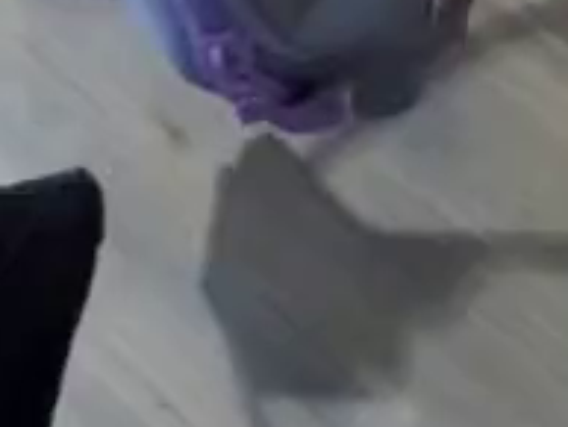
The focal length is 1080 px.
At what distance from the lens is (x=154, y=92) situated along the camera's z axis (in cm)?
28.9

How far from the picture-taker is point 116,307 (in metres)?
0.31

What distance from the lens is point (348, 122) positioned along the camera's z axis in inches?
10.73

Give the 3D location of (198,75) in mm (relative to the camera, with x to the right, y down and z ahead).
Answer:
(-16, -27, 205)

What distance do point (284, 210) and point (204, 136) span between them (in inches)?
1.14

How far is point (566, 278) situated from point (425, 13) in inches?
3.15

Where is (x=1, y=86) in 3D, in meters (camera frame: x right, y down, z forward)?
(-0.079, -0.036, 0.304)

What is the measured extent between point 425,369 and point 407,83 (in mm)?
74

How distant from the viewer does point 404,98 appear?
0.27 meters

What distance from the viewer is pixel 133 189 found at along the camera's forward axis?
0.30 metres

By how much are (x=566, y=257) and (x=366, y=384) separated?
0.207 feet

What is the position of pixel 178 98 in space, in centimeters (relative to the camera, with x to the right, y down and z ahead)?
(-2.8, -3.1, 28.7)

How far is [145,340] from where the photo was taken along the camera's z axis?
30.5cm

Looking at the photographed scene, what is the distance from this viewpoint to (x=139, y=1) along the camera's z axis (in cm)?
20.0

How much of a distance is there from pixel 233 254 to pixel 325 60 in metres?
0.09

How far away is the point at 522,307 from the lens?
0.27m

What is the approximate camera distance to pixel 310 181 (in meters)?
0.28

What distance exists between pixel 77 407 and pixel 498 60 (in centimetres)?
15.6
